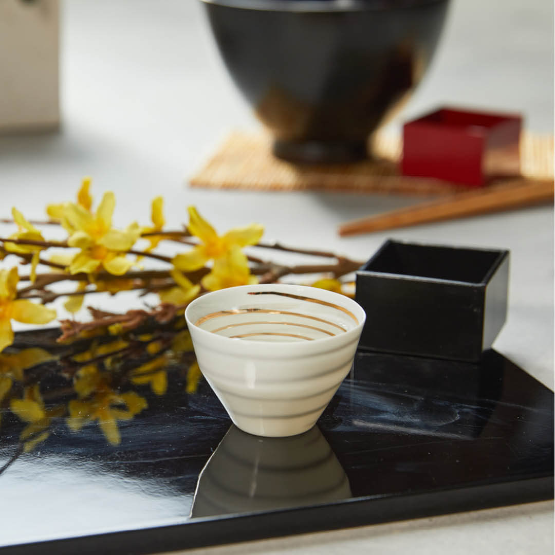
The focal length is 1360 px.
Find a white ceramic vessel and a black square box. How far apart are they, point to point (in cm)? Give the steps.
White ceramic vessel: pixel (275, 352), depth ~ 40.5 cm
Black square box: pixel (432, 300), depth ~ 49.3 cm
Offset across the image ~ 5.9 cm
Depth offset = 49.3 - 40.5 = 8.8 cm
Total distance = sqrt(offset across the image**2 + depth offset**2) = sqrt(5.9**2 + 8.8**2) = 10.6 cm
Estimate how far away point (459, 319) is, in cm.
49.3
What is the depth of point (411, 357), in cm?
50.1
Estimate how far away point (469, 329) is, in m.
0.49
